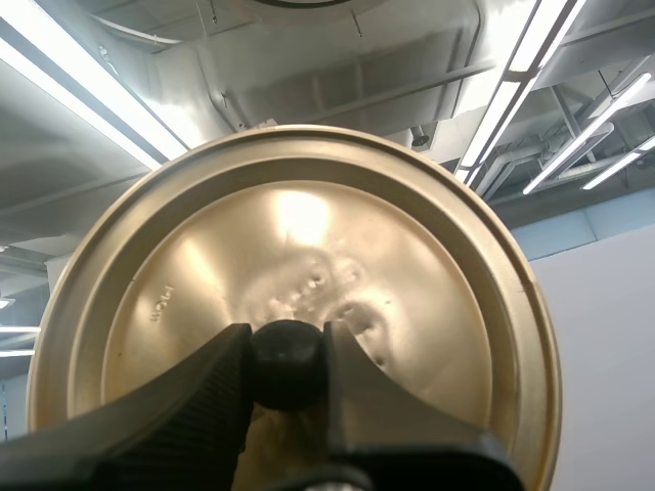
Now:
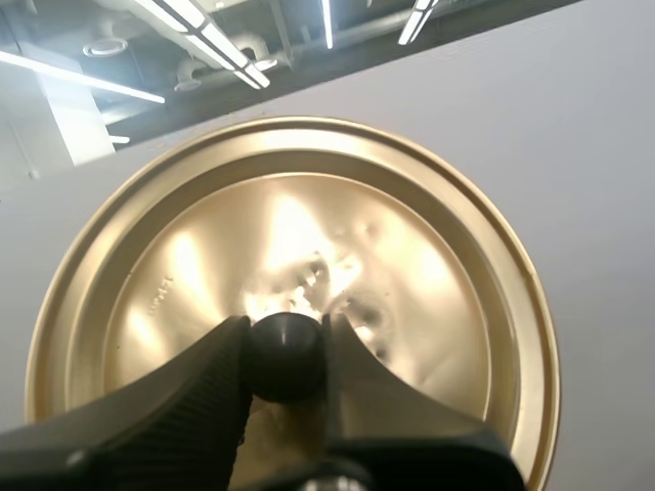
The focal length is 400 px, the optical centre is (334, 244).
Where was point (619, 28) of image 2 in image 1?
[573, 253]
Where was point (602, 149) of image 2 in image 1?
[580, 335]
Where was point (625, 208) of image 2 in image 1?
[610, 381]
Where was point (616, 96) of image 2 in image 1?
[582, 298]
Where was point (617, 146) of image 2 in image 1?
[591, 333]
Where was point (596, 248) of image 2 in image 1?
[593, 415]
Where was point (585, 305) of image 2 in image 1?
[597, 468]
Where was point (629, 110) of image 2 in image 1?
[594, 308]
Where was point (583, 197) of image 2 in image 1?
[574, 372]
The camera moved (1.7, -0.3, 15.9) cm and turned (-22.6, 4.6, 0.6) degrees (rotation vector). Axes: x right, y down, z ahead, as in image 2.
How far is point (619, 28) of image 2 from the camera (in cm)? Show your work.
Same point in image 1: (573, 253)
Lens distortion: small
Corrected for the turn = (573, 253) rotated by (22.6, -4.6, -0.6) degrees = (546, 89)
Shift in x = 546 − 619 = -73 px
Pixels from centre = 546 − 334 = 212 px
Depth = (focal length × move right − pixels from centre × move ahead) ÷ shift = (400 × 1.7 − 212 × 15.9) ÷ (-73) = (680 − 3370.8) ÷ (-73) = -2690.8 ÷ (-73) = 36.9 cm
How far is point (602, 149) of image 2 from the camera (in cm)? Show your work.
Same point in image 1: (580, 335)
Lens distortion: small
Corrected for the turn = (580, 335) rotated by (22.6, -4.6, -0.6) degrees = (536, 172)
Shift in x = 536 − 602 = -66 px
Pixels from centre = 536 − 334 = 202 px
Depth = (focal length × move right − pixels from centre × move ahead) ÷ shift = (400 × 1.7 − 202 × 15.9) ÷ (-66) = (680 − 3211.8) ÷ (-66) = -2531.8 ÷ (-66) = 38.4 cm
